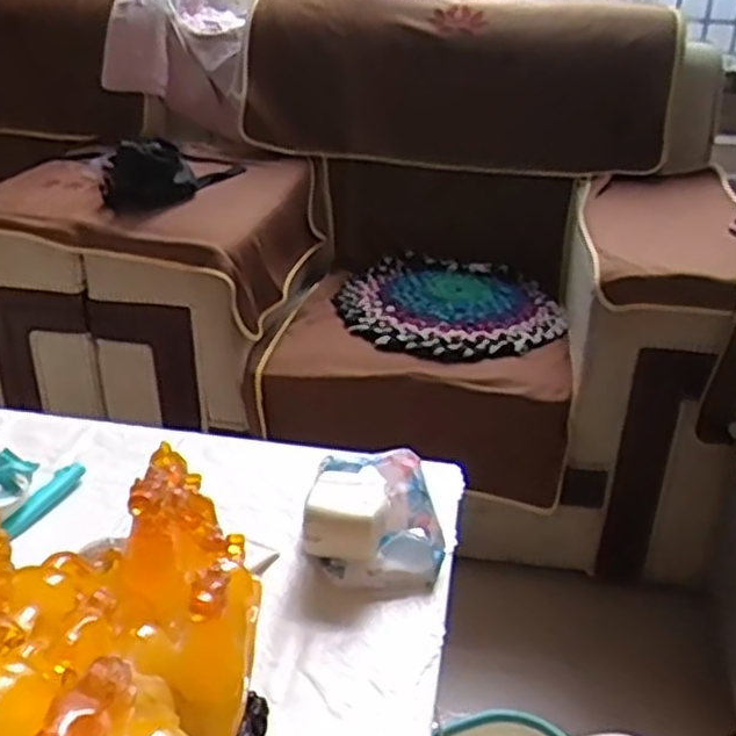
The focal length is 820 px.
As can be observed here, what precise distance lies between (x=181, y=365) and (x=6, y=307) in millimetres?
308

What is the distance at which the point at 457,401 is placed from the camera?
4.172 ft

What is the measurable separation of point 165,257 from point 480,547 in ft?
2.30

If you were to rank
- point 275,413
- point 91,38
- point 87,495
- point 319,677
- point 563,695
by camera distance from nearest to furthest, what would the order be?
point 319,677 < point 87,495 < point 563,695 < point 275,413 < point 91,38

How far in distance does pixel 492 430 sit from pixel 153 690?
97.2cm

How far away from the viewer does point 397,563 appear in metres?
0.68

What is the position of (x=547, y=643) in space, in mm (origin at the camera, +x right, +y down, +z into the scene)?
(274, 422, 1250)

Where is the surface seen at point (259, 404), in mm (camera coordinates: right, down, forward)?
(-181, 61, 1369)

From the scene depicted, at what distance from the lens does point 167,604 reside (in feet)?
1.36

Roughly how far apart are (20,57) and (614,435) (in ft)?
4.82

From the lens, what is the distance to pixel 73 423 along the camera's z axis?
878 mm

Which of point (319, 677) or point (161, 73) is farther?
point (161, 73)

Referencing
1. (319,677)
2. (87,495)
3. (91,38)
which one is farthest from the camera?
(91,38)

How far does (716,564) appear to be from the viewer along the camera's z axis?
129.9 centimetres

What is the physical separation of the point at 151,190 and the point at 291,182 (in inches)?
10.32

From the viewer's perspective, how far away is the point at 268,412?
1.38m

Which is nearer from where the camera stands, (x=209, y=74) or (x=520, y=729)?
(x=520, y=729)

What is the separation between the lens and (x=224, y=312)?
4.176 ft

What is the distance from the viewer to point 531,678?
1.24 meters

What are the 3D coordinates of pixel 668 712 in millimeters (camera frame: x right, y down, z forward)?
(440, 505, 1199)

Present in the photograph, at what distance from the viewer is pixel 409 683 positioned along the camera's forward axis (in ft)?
1.95

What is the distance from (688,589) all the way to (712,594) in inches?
1.54

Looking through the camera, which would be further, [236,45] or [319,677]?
[236,45]
